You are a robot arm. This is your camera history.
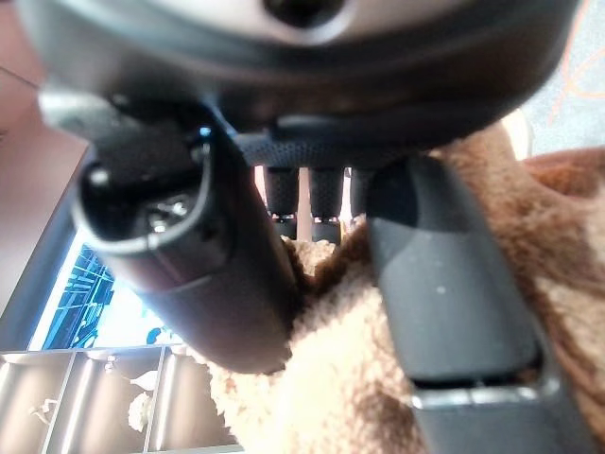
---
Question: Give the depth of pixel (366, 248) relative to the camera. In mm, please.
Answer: 74

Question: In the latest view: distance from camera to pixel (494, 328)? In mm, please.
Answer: 54

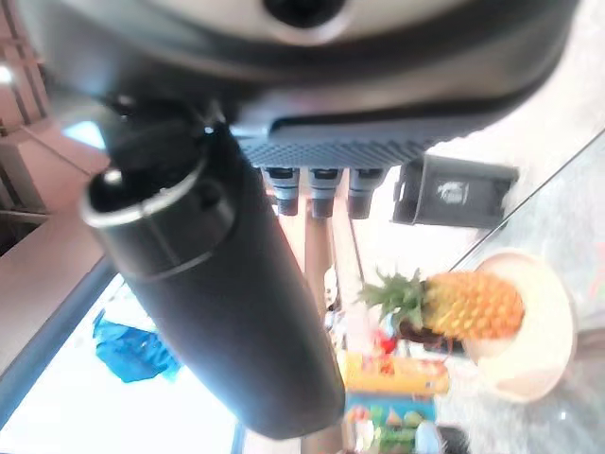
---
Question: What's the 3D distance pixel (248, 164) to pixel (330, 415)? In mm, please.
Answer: 86

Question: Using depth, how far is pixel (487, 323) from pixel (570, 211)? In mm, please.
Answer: 163

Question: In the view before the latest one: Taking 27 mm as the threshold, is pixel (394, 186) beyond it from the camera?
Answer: Yes

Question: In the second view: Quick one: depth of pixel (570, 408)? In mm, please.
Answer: 304

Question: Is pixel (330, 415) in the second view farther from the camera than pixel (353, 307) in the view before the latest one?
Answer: Yes

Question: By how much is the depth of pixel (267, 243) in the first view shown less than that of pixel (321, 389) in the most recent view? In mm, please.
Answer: 24

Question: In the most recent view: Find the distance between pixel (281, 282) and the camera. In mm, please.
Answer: 66

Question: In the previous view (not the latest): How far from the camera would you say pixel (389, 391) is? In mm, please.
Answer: 71

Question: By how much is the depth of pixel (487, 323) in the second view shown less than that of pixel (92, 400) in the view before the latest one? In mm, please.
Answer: 528

